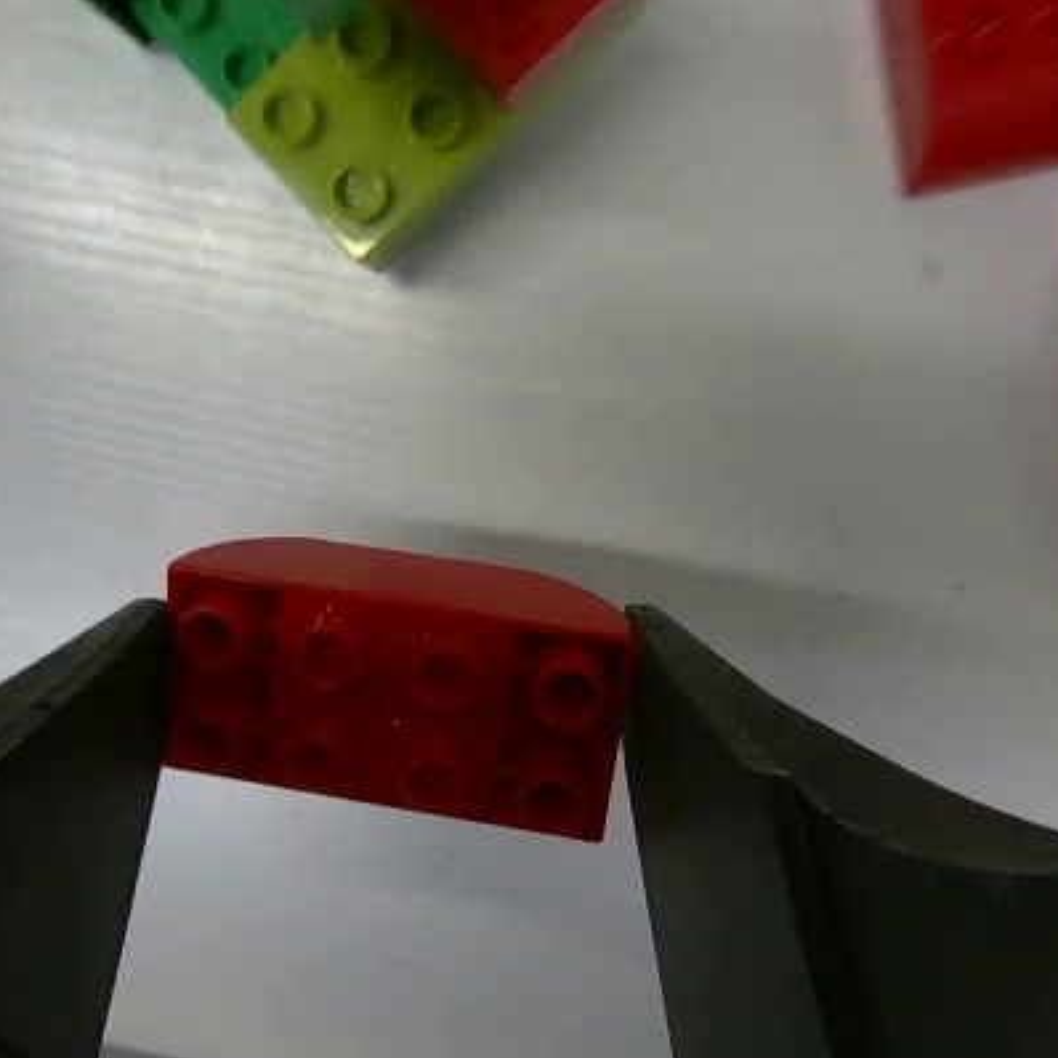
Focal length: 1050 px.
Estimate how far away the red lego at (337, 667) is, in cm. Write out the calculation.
Physical span ≈ 5.9 cm
Endpoints: (176, 639), (622, 717)
Span in the image = √((622 − 176)² + (717 − 639)²) = 453 px
Distance from the camera = focal length × physical span / span in the image = 1050 × 5.9 / 453 = 13.7 cm
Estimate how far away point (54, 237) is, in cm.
21.3
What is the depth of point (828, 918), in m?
0.070
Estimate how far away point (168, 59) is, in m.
0.206
